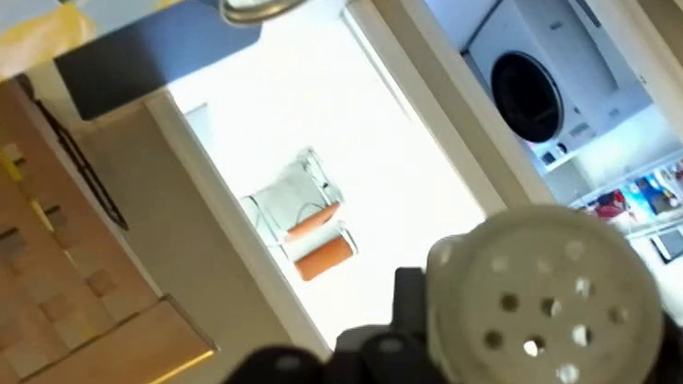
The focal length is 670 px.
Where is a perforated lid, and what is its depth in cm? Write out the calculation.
Position in the image: (543, 299)
Edge pixels: (431, 320), (661, 314)
Size in pixels = √((661 − 431)² + (320 − 314)²) = 230 px
True size ≈ 4.6 cm
Distance from the camera = focal length × true size ÷ size in pixels = 670 × 4.6 ÷ 230 = 13.4 cm
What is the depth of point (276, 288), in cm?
222.0
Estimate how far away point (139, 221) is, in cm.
219.5
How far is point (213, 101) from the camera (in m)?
2.697
